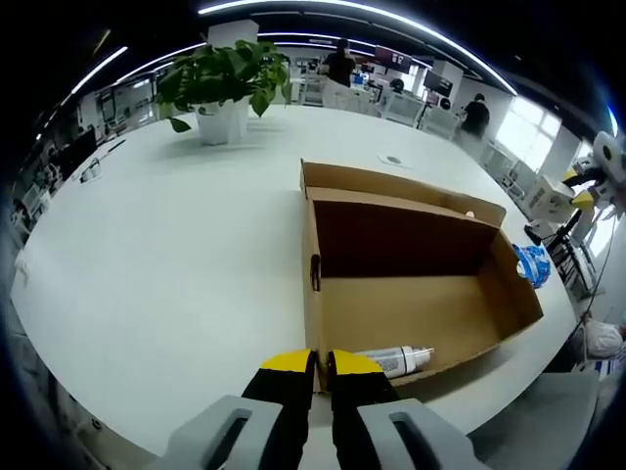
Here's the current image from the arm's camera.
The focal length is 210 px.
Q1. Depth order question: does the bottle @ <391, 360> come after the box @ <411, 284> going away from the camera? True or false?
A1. False

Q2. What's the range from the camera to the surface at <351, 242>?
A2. Roughly 21.8 cm

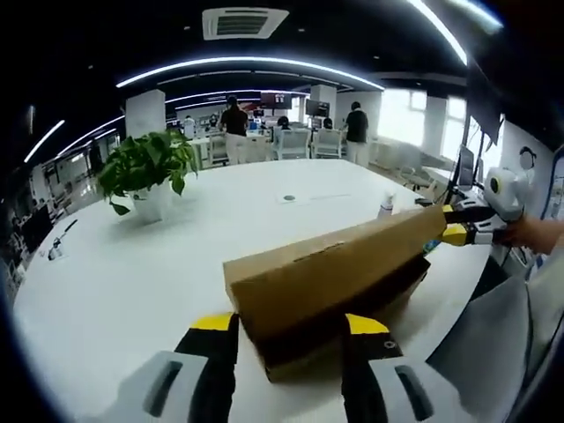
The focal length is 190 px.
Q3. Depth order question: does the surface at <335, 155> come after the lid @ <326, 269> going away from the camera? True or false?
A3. True

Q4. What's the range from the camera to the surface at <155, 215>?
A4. Roughly 48.3 cm

